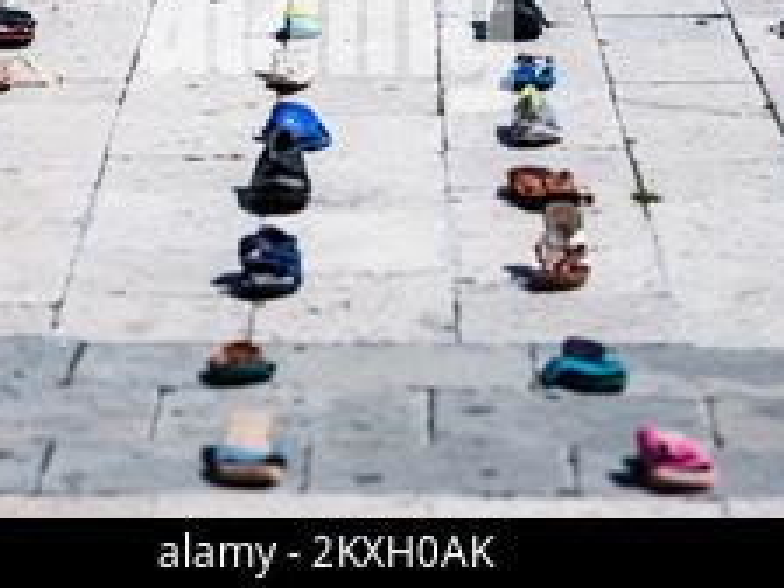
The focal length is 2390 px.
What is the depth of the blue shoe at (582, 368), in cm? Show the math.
Edge pixels: (540, 367), (628, 379)
True span across the line of sight ≈ 40.1 cm
Span in the image = sqrt((628 - 540)^2 + (379 - 367)^2) = 89 px
Distance from the camera = focal length * true span / span in the image = 2390 * 40.1 / 89 = 1076.8 cm
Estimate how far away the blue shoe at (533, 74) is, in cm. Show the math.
Edge pixels: (508, 72), (557, 72)
True span across the line of sight ≈ 29.8 cm
Span in the image = 557 - 508 = 49 px
Distance from the camera = focal length * true span / span in the image = 2390 * 29.8 / 49 = 1453.5 cm
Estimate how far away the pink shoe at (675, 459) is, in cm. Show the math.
Edge pixels: (637, 460), (714, 460)
True span across the line of sight ≈ 31.6 cm
Span in the image = 714 - 637 = 77 px
Distance from the camera = focal length * true span / span in the image = 2390 * 31.6 / 77 = 980.8 cm
